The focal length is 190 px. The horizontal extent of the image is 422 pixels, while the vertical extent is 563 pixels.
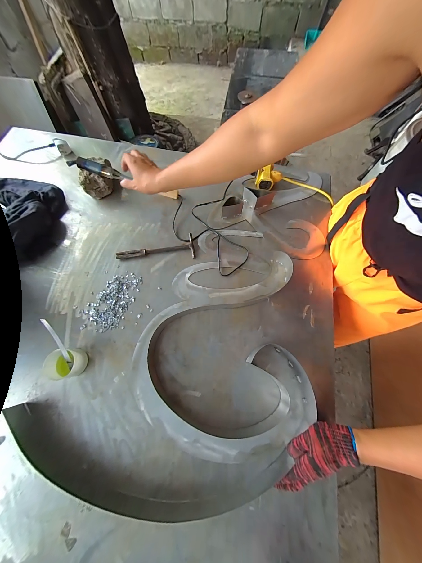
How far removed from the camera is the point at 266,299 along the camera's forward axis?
0.515 metres

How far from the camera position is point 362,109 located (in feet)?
0.694

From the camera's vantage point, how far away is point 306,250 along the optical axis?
0.572m

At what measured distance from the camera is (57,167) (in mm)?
687

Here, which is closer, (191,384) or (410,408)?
(191,384)

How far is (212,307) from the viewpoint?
20.16 inches

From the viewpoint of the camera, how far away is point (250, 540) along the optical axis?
35.8cm

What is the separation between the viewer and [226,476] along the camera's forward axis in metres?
0.389

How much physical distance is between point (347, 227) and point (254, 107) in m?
0.356

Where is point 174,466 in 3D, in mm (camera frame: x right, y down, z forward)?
(-75, 380, 390)

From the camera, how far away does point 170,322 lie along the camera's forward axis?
49.0 cm

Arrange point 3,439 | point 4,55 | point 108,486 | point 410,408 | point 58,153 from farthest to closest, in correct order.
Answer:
point 4,55 → point 410,408 → point 58,153 → point 3,439 → point 108,486

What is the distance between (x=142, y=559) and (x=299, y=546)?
29.1 cm

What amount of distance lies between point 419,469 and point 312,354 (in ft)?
0.733

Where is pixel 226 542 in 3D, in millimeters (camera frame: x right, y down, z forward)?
(29, 478, 349)

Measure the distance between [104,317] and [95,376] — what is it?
0.139 meters

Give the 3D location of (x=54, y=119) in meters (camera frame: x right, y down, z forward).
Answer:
(-0.991, -1.023, 1.204)

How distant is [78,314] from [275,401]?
1.758ft

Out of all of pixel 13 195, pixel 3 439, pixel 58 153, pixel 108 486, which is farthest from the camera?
pixel 58 153

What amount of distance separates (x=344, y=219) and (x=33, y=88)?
65.85 inches

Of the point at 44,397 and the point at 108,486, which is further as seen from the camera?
the point at 44,397

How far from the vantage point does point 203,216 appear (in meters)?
0.610

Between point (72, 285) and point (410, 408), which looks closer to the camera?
point (72, 285)
